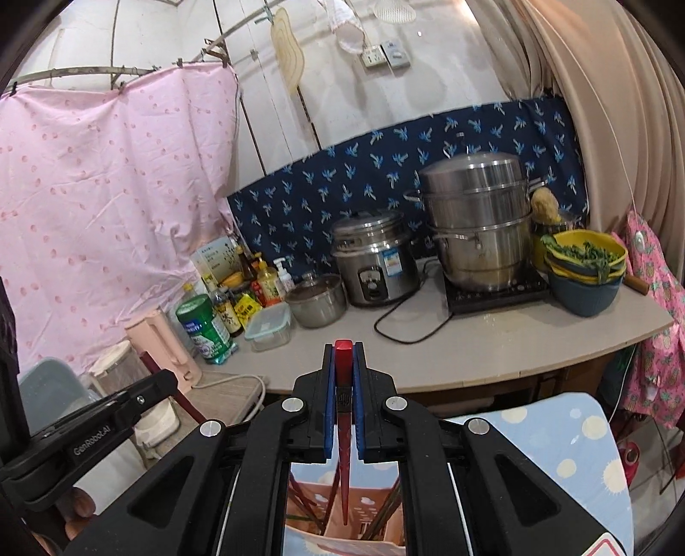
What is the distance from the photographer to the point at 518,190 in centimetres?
47.0

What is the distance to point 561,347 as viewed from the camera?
395 mm

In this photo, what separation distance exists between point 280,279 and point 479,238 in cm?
74.0

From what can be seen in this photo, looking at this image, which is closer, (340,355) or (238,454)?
(238,454)

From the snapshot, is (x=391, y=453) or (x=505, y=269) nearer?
(x=391, y=453)

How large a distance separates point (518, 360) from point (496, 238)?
0.871 feet

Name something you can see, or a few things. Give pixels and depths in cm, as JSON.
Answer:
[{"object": "red chopstick", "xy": [343, 364], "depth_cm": 10.4}]

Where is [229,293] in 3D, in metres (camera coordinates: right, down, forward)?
(-0.434, 0.023, 0.942)

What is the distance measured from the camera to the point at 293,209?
1036 mm

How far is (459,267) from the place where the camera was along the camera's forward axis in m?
0.601

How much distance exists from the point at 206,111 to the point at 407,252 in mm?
1005

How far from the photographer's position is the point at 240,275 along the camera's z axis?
3.388 ft

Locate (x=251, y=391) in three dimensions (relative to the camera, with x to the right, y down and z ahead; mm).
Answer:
(-215, 241, 559)

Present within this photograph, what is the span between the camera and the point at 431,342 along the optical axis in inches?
22.61

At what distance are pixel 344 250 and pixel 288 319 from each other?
0.262 meters

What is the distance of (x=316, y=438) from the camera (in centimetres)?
6.7

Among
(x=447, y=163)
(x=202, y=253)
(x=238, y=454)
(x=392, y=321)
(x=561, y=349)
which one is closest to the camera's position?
(x=238, y=454)

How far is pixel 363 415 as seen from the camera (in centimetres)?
7.5
